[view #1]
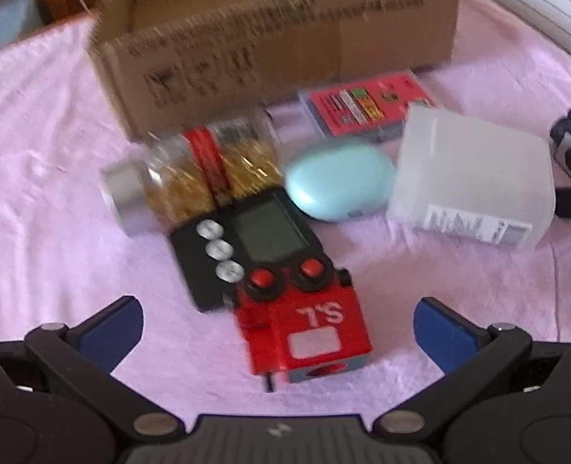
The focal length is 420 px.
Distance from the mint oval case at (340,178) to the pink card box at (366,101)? around 8.1 cm
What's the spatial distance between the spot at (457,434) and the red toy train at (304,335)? around 10.5 cm
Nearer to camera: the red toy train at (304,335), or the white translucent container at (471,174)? the red toy train
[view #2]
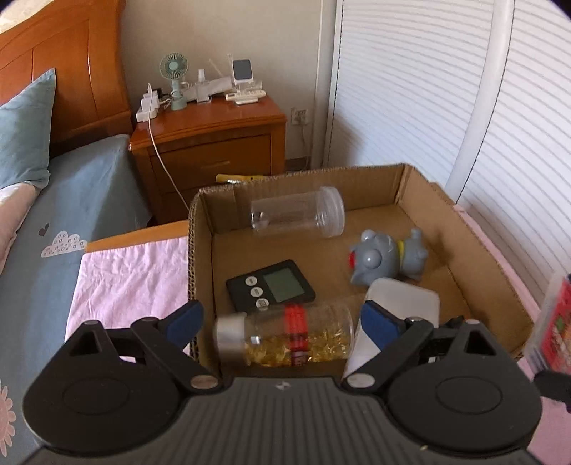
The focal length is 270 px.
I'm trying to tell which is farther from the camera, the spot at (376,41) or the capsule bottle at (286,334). the spot at (376,41)
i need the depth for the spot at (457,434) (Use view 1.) around 5.7 cm
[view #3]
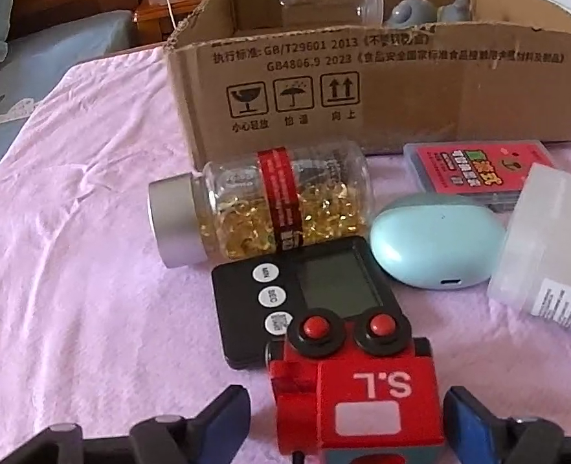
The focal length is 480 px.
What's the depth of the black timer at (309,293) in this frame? around 19.0 cm
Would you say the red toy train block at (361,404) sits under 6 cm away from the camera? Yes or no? no
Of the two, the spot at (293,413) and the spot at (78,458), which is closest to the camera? the spot at (78,458)
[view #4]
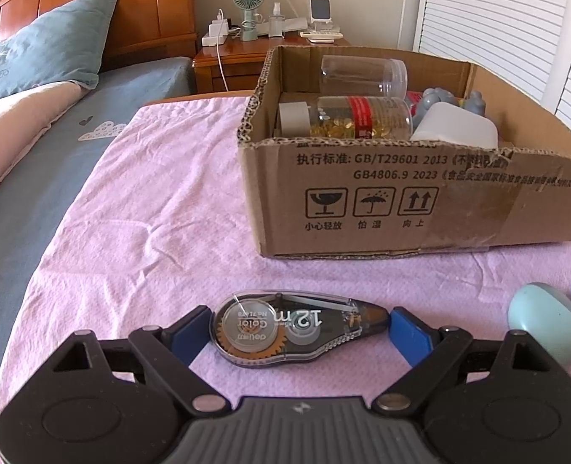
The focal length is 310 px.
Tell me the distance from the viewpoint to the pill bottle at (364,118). around 19.4 cm
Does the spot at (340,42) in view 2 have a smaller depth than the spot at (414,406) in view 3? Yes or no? no
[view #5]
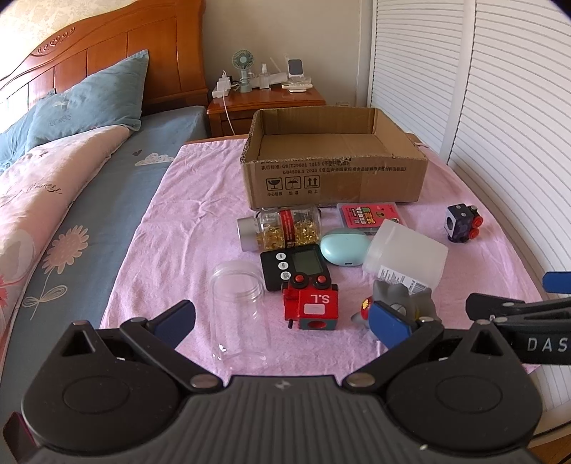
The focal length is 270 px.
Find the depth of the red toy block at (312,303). around 23.2 cm
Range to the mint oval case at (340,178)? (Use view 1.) around 21.3 cm
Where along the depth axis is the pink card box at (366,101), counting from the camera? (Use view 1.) around 26.3 cm
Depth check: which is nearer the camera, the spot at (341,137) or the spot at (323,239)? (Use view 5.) the spot at (323,239)
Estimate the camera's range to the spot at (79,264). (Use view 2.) around 38.0 cm
